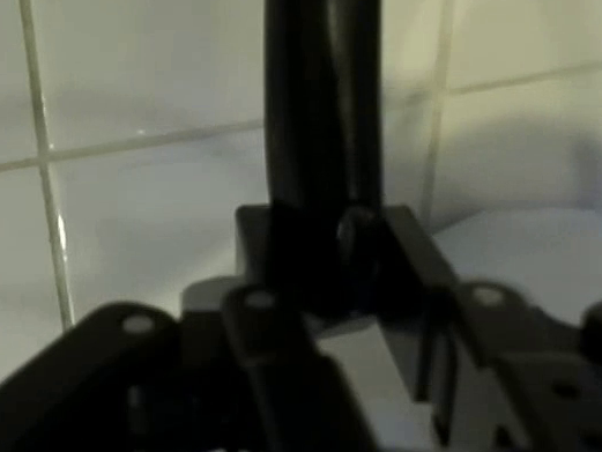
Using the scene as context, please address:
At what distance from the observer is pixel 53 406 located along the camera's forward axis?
10.1 cm

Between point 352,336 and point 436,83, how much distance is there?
0.088 meters

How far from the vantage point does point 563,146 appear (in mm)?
271

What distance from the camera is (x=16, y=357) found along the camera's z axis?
231mm

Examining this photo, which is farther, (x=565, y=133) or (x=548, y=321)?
(x=565, y=133)

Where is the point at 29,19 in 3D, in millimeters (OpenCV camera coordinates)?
(-62, -47, 185)

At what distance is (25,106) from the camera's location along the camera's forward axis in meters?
0.195

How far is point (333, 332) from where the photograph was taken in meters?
0.168

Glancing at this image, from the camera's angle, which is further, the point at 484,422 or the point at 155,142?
the point at 155,142

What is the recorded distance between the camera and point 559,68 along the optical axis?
0.255 metres

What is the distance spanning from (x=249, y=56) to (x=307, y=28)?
6.8 cm

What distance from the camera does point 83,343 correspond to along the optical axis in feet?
0.372

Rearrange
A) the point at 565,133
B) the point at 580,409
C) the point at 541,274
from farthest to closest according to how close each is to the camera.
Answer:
1. the point at 565,133
2. the point at 541,274
3. the point at 580,409

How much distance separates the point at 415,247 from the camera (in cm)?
15.1

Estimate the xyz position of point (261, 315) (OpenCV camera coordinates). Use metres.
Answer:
(-0.006, 0.013, 0.125)

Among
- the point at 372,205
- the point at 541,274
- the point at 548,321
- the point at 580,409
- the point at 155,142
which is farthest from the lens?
the point at 541,274

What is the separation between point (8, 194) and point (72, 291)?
0.117 ft

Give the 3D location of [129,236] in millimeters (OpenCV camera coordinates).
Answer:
(-46, 3, 226)

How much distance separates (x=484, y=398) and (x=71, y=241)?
0.445 ft

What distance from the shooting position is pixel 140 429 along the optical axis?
0.387 feet

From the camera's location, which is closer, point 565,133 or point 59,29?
point 59,29

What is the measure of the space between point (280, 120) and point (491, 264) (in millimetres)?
113

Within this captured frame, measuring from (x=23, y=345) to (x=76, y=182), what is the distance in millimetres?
52
